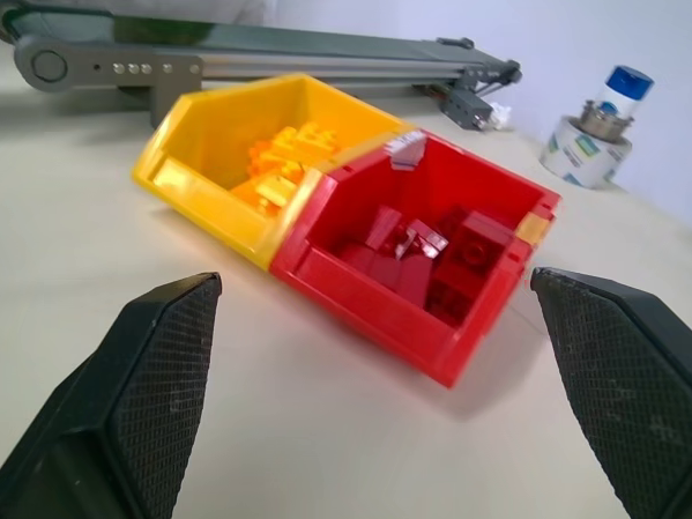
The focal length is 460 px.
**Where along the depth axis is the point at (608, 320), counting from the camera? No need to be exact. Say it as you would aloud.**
three inches

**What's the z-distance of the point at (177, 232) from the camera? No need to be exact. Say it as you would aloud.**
eleven inches

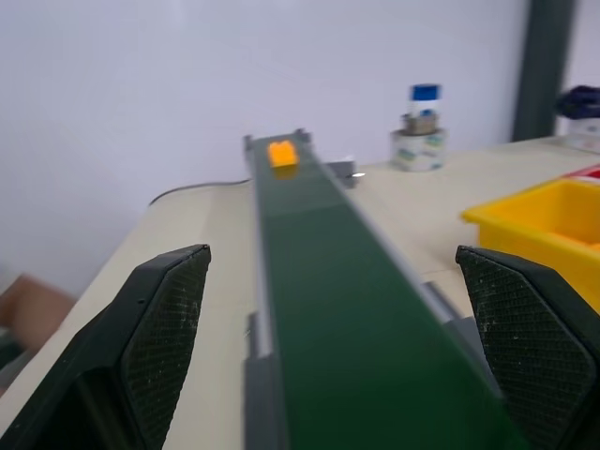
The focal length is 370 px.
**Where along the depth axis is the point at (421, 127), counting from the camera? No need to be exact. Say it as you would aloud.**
twenty-four inches

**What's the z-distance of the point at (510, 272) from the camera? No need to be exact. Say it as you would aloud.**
three inches

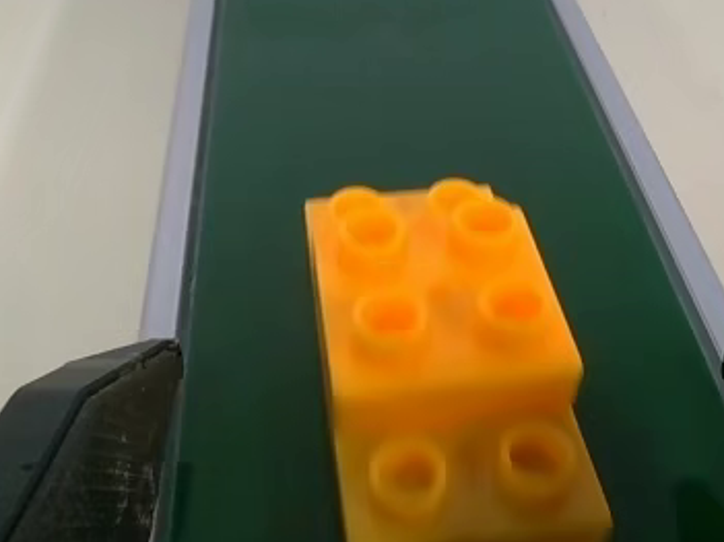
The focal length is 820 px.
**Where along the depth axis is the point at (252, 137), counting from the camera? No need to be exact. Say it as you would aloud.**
six inches

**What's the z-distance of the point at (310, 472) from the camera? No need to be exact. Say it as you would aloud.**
four inches

